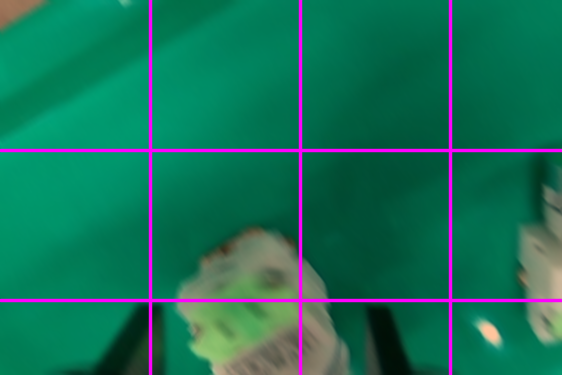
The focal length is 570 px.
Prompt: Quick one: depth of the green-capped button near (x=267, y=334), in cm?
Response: 16.9

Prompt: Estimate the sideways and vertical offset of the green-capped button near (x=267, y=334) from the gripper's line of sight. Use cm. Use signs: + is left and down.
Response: -0.1, 0.3

